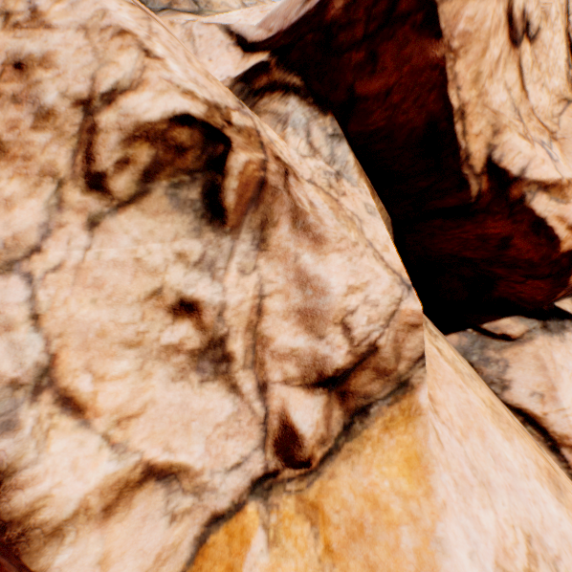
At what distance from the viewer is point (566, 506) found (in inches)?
193

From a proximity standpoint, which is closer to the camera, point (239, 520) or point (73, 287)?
point (73, 287)

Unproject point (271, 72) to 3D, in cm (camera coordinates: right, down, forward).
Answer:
(-27, -401, 567)

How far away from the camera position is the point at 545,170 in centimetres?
599

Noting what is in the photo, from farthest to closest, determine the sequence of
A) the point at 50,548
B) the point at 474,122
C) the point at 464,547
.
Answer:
the point at 474,122, the point at 464,547, the point at 50,548

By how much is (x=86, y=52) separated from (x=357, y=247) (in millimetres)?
4555

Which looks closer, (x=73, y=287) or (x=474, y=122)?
(x=73, y=287)

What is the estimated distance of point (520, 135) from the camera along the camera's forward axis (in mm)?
5953

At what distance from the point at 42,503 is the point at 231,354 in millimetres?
2685

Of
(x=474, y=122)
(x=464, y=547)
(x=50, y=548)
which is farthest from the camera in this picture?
(x=474, y=122)

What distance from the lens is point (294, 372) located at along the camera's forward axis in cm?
466

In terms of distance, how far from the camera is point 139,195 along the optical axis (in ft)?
13.0

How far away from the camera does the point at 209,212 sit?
426 centimetres

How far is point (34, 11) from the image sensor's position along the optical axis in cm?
404

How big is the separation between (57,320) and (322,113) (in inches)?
211

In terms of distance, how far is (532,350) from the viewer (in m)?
7.61

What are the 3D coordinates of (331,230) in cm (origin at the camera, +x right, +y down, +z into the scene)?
(72, -89, 482)

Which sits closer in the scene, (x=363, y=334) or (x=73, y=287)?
(x=73, y=287)

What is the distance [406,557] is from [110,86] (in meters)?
6.97

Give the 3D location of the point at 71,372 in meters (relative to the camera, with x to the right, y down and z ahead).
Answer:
(-2.68, 1.08, 3.87)

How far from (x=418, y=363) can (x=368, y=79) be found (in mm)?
5003

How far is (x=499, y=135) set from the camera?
19.0 ft

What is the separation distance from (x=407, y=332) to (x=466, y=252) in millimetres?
3589
